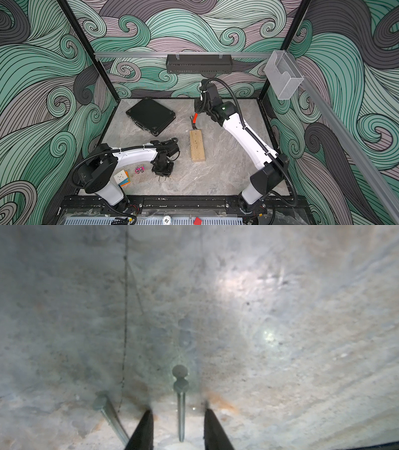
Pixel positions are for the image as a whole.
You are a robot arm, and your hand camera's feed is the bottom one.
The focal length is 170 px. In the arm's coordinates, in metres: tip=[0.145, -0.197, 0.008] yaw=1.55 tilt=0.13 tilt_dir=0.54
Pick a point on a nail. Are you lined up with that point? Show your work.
Nail: at (181, 416)
Where the gripper would land: (178, 414)
Error right in the picture ≈ 0.001 m
Error up in the picture ≈ -0.002 m
Picture right, in the arm's axes = (cos(yaw), sin(yaw)) = (cos(1.55), sin(1.55)) = (0.021, 1.000)
Picture up, in the arm's axes = (-sin(yaw), cos(yaw)) = (-1.000, 0.021)
Move = error right × picture right + error up × picture up = 0.001 × (0.021, 1.000) + (-0.002) × (-1.000, 0.021) = (0.002, 0.001) m
Goal = tip + move = (0.145, -0.197) + (0.002, 0.001) = (0.147, -0.196) m
Length of the move = √(0.002² + 0.001²) = 0.002 m
Lined up (within 0.02 m)? 0.002 < 0.02, so yes
